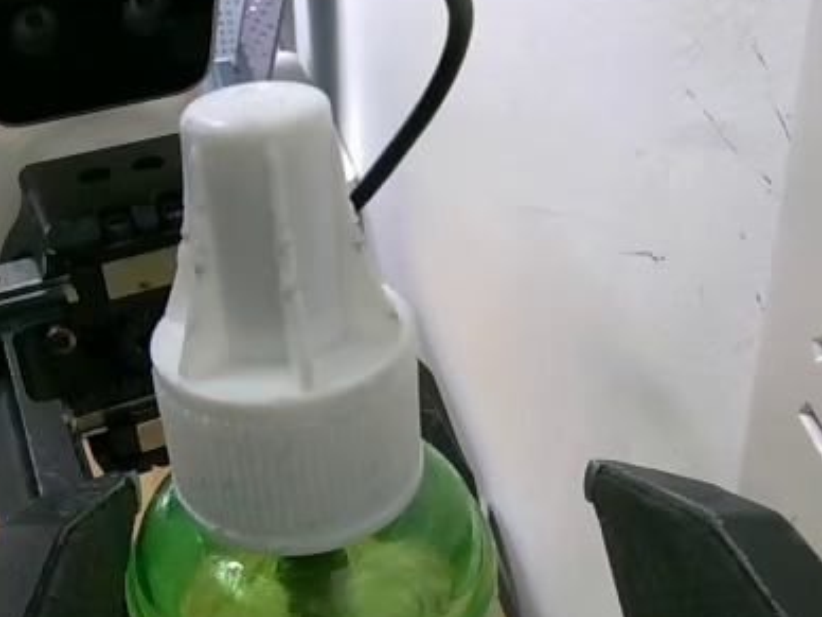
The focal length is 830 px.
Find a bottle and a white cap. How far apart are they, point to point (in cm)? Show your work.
Bottle: at (312, 573), depth ≈ 9.5 cm
White cap: at (284, 350), depth ≈ 8.1 cm
Offset across the image ≈ 2.5 cm
Depth offset = 9.5 - 8.1 = 1.4 cm
Total distance = √(offset across the image² + depth offset²) = √(2.5² + 1.4²) = 2.9 cm
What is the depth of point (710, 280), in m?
0.203
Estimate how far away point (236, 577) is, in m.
0.097
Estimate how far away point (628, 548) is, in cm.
9.7
